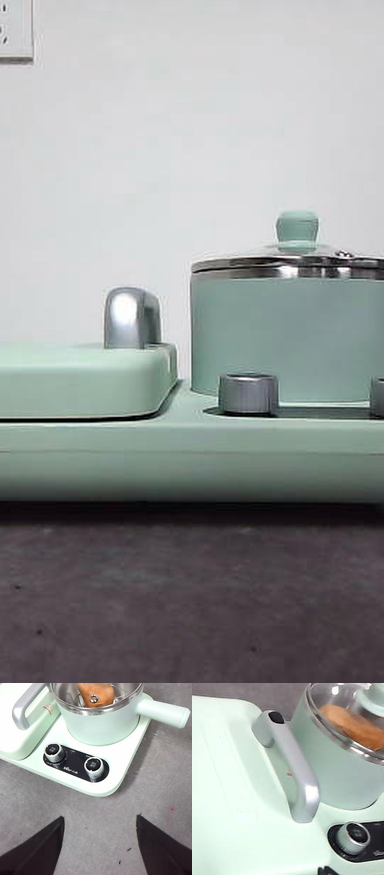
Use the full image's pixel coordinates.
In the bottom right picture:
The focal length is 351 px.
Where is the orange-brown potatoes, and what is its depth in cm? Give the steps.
Position in the image: (351, 725)
Edges: (323, 706), (383, 744)
Apparent size = √((383 - 323)² + (744 - 706)²) = 71 px
Actual size ≈ 8.4 cm
Depth = focal length × actual size / apparent size = 351 × 8.4 / 71 = 41.5 cm
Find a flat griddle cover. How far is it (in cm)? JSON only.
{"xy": [209, 786], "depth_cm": 34.2}
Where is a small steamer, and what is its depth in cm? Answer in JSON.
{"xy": [340, 767], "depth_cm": 39.1}
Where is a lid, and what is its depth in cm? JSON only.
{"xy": [363, 713], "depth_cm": 40.9}
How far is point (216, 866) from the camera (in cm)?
28.8
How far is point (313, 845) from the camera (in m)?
0.339
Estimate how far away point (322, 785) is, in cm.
41.5
